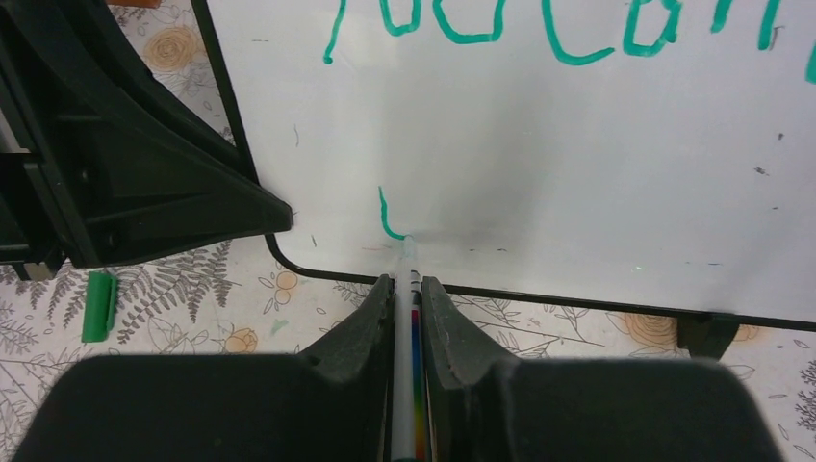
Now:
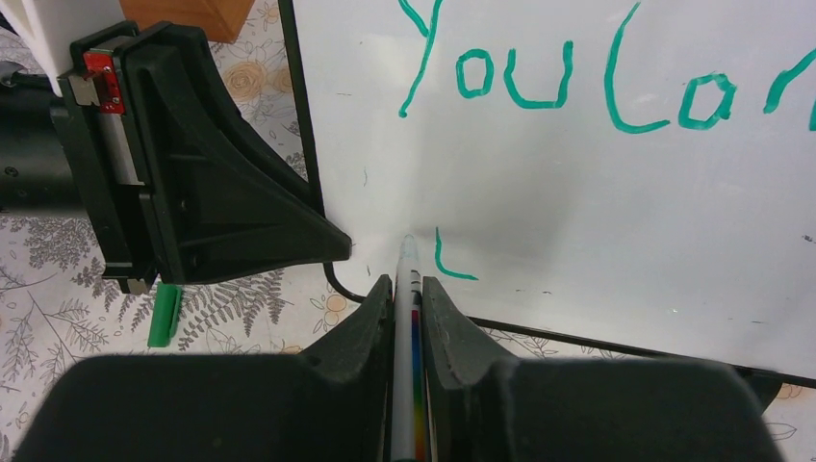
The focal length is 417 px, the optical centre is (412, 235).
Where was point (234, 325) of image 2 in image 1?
[178, 312]
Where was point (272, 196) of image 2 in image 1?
[192, 163]
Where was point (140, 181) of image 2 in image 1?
[24, 148]
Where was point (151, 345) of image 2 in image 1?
[86, 340]
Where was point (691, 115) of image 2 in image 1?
[636, 40]
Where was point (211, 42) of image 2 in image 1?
[129, 6]
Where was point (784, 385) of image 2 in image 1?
[741, 327]
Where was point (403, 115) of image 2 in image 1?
[328, 60]
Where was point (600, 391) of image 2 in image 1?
on the gripper
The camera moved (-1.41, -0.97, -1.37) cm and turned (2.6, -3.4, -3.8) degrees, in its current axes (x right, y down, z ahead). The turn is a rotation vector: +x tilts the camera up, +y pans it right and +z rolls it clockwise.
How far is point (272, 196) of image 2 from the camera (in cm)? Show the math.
Match in image 1: (192, 163)
Lens distortion: small
Corrected for the turn = (192, 163) rotated by (-2.6, 3.4, 3.8) degrees = (229, 171)
Shift in x = 229 − 272 = -43 px
Pixels from centre = 229 − 412 = -183 px
Depth = (focal length × move right − pixels from centre × move ahead) / shift = (417 × (-1.41) − (-183) × (-1.37)) / (-43) = (-587.97 − 250.71) / (-43) = -838.68 / (-43) = 19.5 cm
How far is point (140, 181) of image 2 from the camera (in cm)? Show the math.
Match in image 1: (24, 148)
Lens distortion: small
Corrected for the turn = (24, 148) rotated by (-2.6, 3.4, 3.8) degrees = (77, 148)
Shift in x = 77 − 140 = -63 px
Pixels from centre = 77 − 412 = -335 px
Depth = (focal length × move right − pixels from centre × move ahead) / shift = (417 × (-1.41) − (-335) × (-1.37)) / (-63) = (-587.97 − 458.95) / (-63) = -1046.92 / (-63) = 16.6 cm
